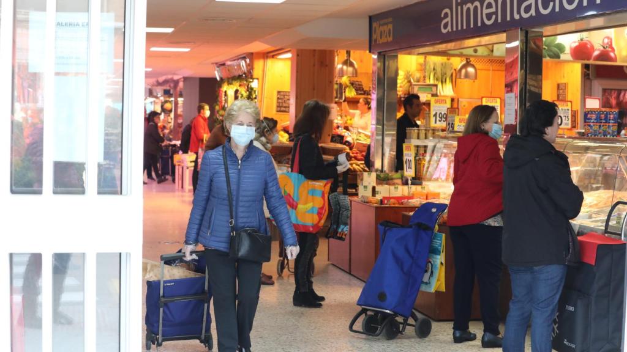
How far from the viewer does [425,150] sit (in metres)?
8.22

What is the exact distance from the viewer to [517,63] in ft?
20.5

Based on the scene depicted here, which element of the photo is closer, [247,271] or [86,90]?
[86,90]

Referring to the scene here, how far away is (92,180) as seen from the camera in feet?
9.70

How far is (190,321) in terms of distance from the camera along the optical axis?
16.4 feet

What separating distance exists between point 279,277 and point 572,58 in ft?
14.2

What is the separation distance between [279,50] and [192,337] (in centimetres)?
1002

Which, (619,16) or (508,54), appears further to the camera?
(508,54)

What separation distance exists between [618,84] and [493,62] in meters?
1.83

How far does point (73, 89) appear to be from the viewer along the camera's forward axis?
296 cm

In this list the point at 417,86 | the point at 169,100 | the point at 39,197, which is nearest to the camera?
the point at 39,197

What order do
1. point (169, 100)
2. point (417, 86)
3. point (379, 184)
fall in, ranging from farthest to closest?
point (169, 100) > point (417, 86) > point (379, 184)

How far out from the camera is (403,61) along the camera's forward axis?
485 inches

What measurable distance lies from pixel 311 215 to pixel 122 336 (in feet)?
11.6

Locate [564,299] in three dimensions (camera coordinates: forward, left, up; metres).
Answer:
(4.57, -1.43, -0.70)

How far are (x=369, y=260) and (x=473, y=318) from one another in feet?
5.03

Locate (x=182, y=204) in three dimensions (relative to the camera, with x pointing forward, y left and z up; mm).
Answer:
(14430, 2364, -513)

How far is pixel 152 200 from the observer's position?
15000 millimetres

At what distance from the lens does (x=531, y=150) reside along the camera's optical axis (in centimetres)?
427

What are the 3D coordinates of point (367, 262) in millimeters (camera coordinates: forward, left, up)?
(7578, -512, -819)

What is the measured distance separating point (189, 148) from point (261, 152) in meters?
12.0

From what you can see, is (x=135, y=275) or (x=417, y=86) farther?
(x=417, y=86)

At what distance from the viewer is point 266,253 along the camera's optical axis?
14.7ft
